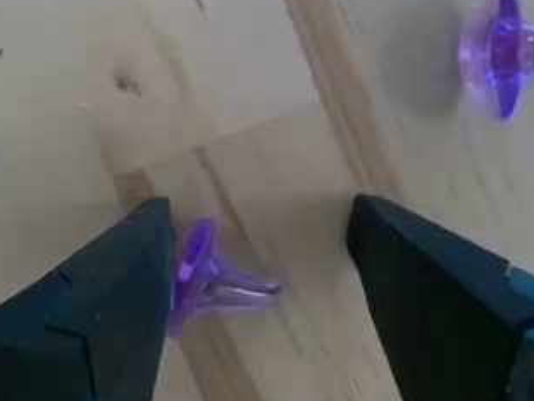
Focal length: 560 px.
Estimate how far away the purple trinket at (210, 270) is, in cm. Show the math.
Real size ≈ 1.9 cm
Edges: (193, 223), (224, 309)
Size in the image = sqrt((224 - 193)^2 + (309 - 223)^2) = 91 px
Distance from the camera = focal length * real size / size in the image = 560 * 1.9 / 91 = 11.7 cm
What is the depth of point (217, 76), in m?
0.11
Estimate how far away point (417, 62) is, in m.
0.10
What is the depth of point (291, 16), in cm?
10.5
